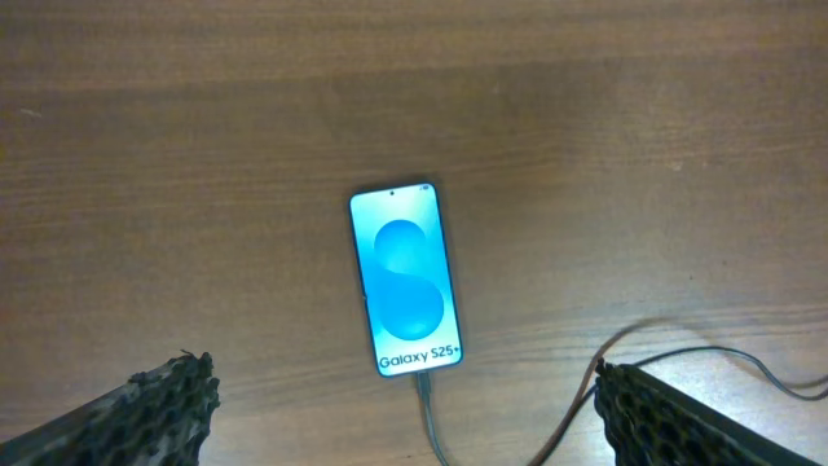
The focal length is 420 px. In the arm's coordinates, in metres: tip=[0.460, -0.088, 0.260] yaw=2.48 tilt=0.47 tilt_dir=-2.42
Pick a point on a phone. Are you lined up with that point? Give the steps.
Phone: pixel (395, 214)
Where the gripper would land: (383, 274)
Gap right in the image ≈ 0.008 m
Gap up in the image ≈ 0.051 m
Image right, in the arm's axes = (cos(yaw), sin(yaw)) = (cos(2.48), sin(2.48)) = (-0.789, 0.614)
Image up, in the arm's axes = (-sin(yaw), cos(yaw)) = (-0.614, -0.789)
Move = gap right · image right + gap up · image up = 0.008 · (-0.789, 0.614) + 0.051 · (-0.614, -0.789) = (-0.038, -0.035) m
Target = tip + move = (0.460, -0.088) + (-0.038, -0.035) = (0.422, -0.123) m
Distance to move = √((-0.038)² + (-0.035)²) = 0.052 m
Lined up (within 0.02 m)? 0.052 ≥ 0.02, so no
